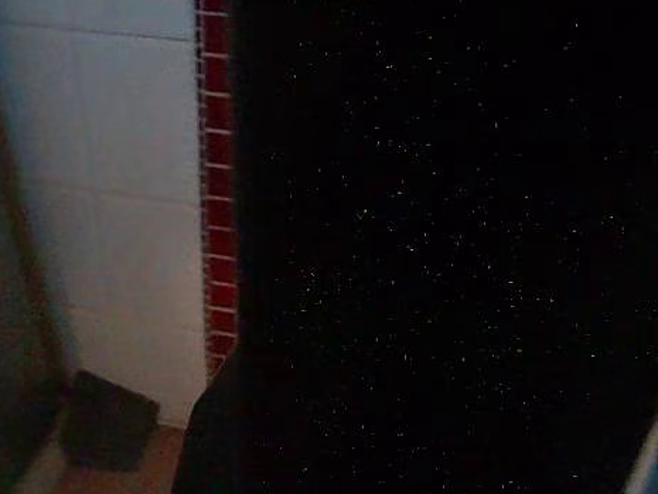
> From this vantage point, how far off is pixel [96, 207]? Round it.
0.78 m
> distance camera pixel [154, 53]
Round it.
0.65 m
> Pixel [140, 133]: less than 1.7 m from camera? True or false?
true
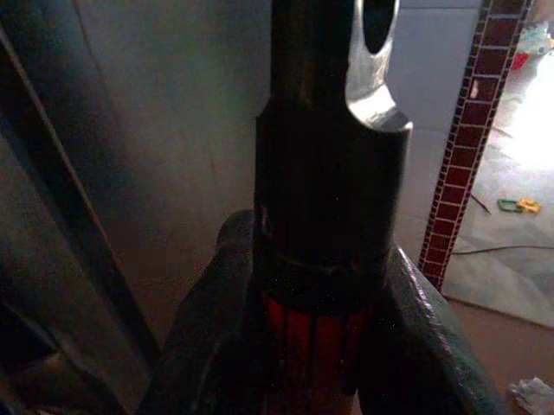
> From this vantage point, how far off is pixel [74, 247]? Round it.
0.30 m
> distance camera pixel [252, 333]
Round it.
0.06 m
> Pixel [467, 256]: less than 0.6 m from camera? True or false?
false
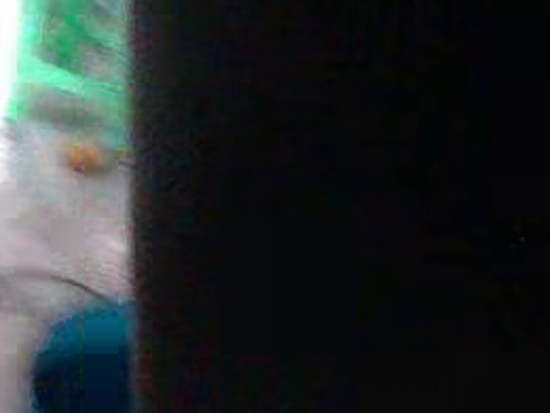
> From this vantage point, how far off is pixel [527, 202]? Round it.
0.06 m
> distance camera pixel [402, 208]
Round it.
0.06 m
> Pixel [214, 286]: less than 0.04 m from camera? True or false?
false
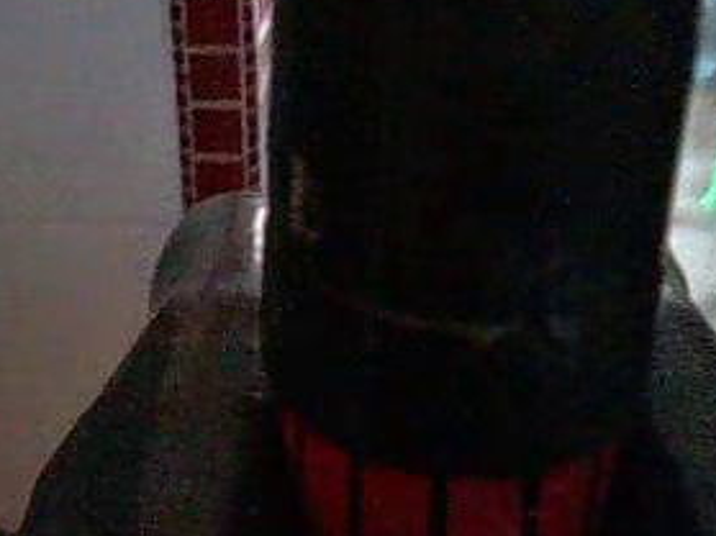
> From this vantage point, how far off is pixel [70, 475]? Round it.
0.06 m
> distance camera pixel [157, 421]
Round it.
0.06 m
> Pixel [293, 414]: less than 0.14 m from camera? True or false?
true
